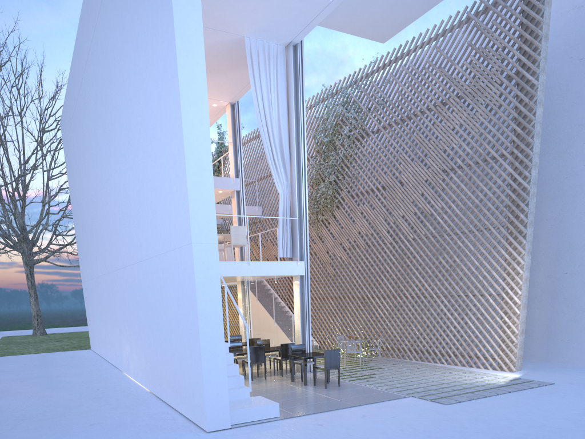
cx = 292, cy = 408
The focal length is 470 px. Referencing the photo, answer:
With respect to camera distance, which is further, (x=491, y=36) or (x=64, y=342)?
(x=64, y=342)

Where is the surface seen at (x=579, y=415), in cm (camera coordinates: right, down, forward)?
(228, 5, 374)

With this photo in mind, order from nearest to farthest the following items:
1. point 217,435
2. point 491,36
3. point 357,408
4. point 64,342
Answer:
point 217,435 < point 357,408 < point 491,36 < point 64,342

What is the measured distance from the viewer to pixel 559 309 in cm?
607

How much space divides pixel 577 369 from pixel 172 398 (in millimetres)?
4788

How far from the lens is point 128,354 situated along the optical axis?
6177 mm

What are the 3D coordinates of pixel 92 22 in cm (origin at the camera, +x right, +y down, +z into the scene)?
(-217, -419, 510)

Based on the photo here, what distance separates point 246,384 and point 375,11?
14.1ft

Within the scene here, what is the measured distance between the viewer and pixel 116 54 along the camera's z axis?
4398mm

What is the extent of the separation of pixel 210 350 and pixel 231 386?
76 centimetres

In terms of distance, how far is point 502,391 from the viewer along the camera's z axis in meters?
4.62

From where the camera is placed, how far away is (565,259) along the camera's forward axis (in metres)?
5.90

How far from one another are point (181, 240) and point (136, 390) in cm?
241

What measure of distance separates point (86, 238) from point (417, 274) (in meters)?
5.64

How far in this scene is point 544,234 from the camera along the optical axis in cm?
609

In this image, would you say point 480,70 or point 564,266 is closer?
point 480,70

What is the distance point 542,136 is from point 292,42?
3.30 m

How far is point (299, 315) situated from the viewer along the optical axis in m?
5.97

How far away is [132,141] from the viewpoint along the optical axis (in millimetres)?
4329

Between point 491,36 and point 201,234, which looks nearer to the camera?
point 201,234

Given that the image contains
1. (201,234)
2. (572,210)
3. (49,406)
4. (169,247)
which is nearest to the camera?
(201,234)

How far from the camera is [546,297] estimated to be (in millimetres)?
6192

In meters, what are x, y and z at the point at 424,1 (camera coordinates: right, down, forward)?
(1.39, -4.29, 4.96)
